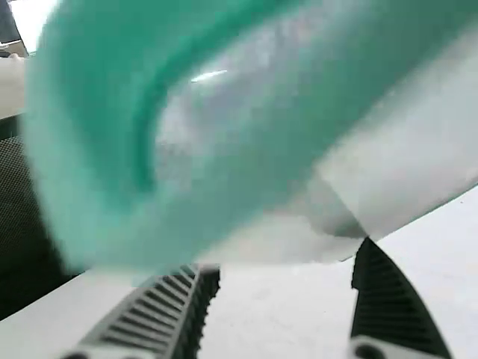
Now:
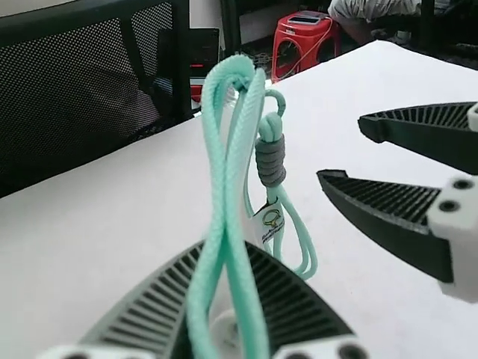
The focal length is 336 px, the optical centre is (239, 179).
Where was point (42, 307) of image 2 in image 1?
out of view
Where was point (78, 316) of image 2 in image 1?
out of view
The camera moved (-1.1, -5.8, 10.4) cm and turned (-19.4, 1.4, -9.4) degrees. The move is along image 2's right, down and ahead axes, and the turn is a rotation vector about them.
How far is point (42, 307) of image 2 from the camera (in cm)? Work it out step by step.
Match in image 1: out of view, so can't triangulate
Depth by eye ≈ 31.0 cm
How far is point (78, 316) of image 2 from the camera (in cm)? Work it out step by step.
Match in image 1: out of view, so can't triangulate
Depth by eye ≈ 29.9 cm
